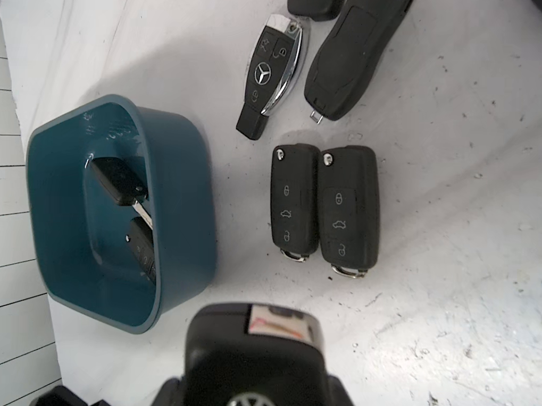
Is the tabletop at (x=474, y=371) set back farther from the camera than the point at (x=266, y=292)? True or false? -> false
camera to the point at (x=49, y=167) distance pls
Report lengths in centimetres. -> Roughly 39.0 cm.
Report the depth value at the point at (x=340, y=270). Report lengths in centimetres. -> Depth: 21.6 cm.
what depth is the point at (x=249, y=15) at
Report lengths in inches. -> Depth: 9.7 in.
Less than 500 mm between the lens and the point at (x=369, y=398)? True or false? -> true
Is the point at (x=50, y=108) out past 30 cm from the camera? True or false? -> true
